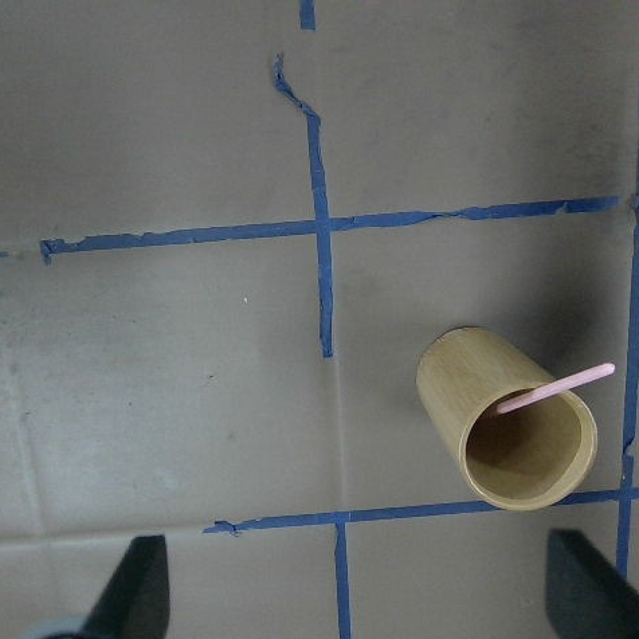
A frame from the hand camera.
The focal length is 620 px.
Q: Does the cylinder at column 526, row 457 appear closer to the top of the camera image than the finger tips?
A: yes
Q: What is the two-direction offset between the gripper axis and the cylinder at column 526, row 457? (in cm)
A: right by 13.4 cm; down by 5.6 cm
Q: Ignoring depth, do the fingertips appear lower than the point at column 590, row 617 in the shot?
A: no
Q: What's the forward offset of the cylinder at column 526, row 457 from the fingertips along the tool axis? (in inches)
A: about 9.9 in
